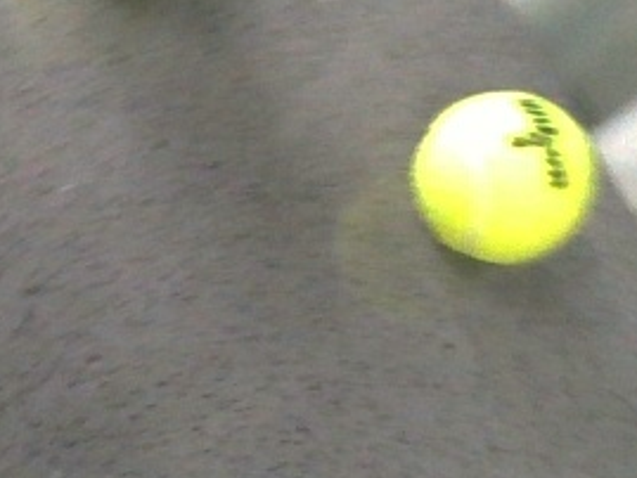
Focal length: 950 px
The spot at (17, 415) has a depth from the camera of 11.6 in.
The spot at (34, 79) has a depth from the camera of 14.1 in.
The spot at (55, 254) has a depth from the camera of 12.9 in.
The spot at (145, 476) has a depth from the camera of 12.1 in.
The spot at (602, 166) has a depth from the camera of 19.8 in.
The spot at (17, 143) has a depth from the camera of 13.4 in.
